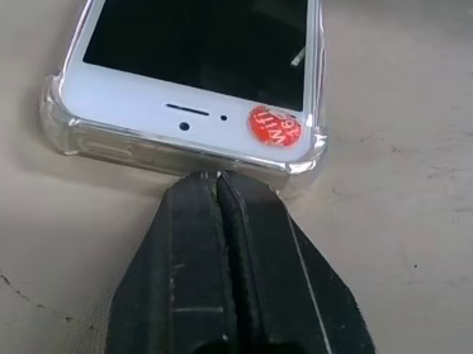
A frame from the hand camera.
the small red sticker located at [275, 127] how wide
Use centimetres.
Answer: 1.1
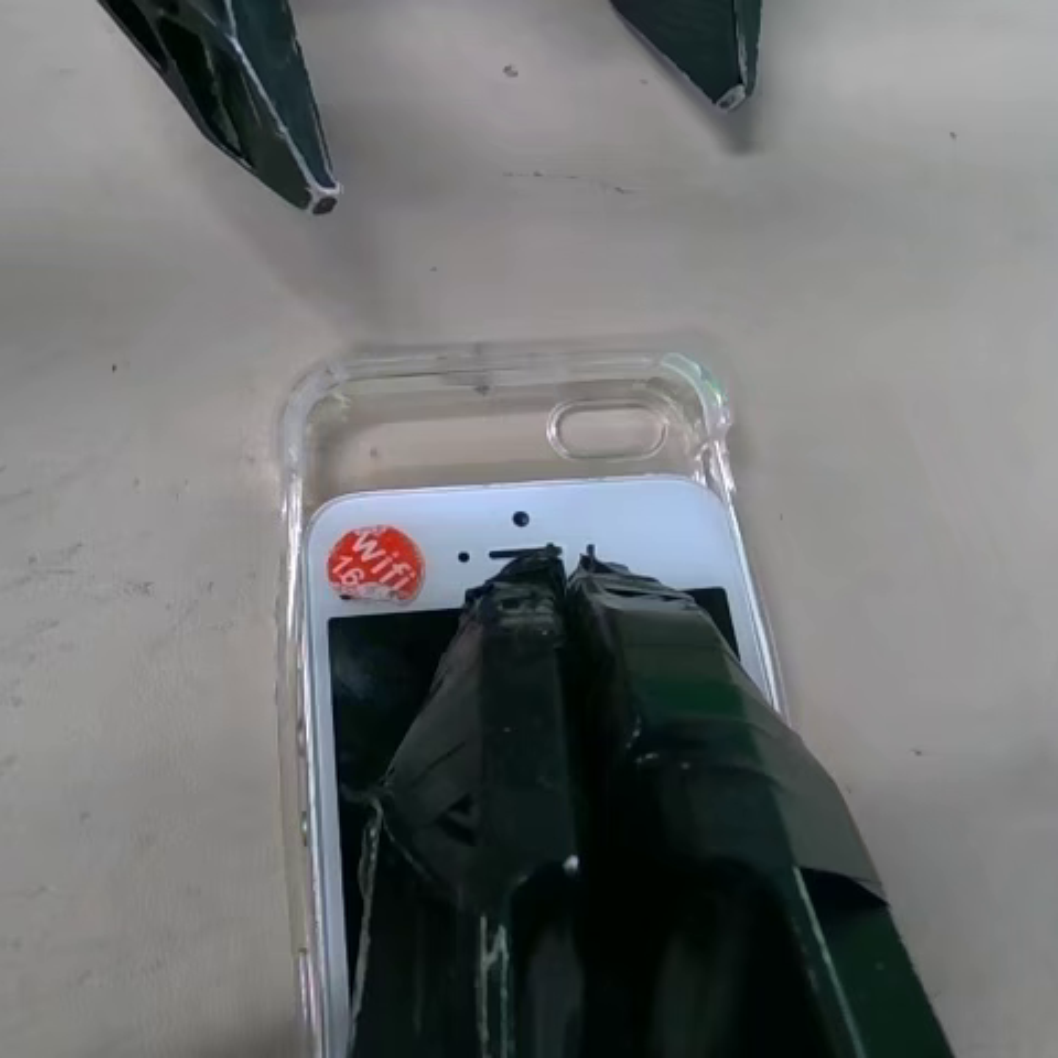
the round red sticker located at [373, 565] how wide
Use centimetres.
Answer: 1.1
